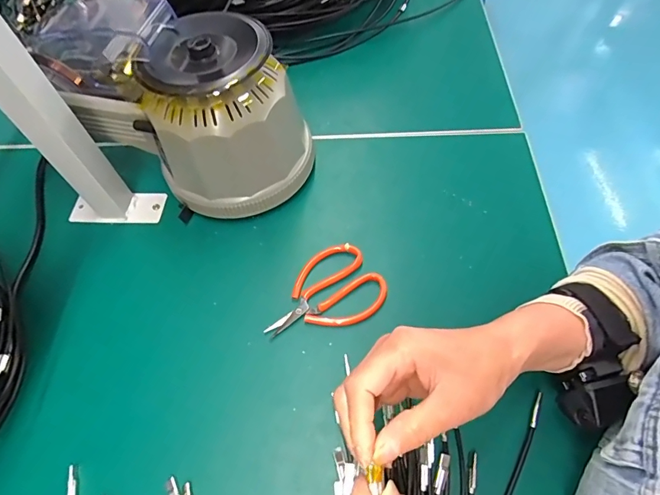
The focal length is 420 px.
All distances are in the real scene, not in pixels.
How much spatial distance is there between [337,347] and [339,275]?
0.069m

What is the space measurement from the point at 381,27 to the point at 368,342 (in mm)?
444

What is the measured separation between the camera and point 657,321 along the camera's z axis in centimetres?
29.8

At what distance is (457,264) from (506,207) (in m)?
0.087

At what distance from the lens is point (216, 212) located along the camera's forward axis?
17.06 inches

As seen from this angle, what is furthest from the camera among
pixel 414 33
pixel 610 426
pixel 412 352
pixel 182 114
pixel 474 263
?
pixel 414 33

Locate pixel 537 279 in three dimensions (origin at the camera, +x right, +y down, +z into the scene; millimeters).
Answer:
(190, 29, 375)

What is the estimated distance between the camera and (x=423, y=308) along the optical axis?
387 mm

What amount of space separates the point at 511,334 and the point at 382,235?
0.181 metres

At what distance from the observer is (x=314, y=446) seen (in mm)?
332

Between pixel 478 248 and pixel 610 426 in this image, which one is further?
pixel 478 248

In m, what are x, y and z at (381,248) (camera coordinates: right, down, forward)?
(0.052, 0.001, 0.415)

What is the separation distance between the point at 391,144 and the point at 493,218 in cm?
14.6

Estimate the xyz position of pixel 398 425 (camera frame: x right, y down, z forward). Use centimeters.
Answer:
(3.8, 9.9, 23.1)

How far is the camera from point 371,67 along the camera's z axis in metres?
0.672

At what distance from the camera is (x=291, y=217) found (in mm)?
445

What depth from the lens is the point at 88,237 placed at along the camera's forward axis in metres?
0.448

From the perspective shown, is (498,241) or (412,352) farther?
(498,241)

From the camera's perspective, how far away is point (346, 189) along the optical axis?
1.500 ft

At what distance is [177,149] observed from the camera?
15.08 inches

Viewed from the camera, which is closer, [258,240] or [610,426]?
[610,426]

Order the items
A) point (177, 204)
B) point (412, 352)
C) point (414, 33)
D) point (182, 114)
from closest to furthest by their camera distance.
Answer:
1. point (412, 352)
2. point (182, 114)
3. point (177, 204)
4. point (414, 33)

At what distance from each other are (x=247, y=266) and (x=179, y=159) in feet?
0.392
